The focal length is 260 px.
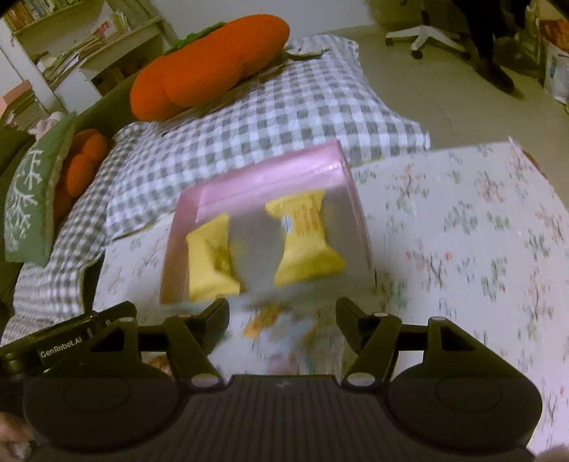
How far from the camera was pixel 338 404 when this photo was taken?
0.048 m

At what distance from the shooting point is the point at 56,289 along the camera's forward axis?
36.7 centimetres

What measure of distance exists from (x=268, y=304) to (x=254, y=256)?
77 mm

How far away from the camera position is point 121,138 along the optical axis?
0.638 metres

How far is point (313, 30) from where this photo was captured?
155.2 cm

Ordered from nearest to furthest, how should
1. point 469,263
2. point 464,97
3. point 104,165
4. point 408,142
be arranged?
point 469,263 < point 408,142 < point 104,165 < point 464,97

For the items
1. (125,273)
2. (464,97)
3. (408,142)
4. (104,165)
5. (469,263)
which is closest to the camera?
(469,263)

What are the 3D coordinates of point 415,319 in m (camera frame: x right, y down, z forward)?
(0.130, 0.075, 0.225)

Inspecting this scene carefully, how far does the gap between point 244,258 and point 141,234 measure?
0.794ft

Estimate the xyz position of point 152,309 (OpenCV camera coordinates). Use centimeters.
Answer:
(-18.9, 9.8, 34.5)

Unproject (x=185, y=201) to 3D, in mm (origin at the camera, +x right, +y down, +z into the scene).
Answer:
(-152, -64, 395)

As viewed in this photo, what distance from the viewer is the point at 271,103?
1.268 ft

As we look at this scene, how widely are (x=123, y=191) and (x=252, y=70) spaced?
1.078ft

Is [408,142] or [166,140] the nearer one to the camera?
[408,142]

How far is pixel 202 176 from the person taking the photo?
397 millimetres

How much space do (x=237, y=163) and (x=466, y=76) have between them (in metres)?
1.339

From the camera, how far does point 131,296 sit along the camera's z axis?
1.223ft

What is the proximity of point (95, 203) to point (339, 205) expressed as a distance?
522 mm

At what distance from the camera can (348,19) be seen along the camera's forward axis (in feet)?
4.722

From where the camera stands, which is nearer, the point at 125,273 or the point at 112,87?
the point at 125,273

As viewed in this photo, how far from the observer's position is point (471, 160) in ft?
0.958

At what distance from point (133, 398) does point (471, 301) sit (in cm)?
27.9
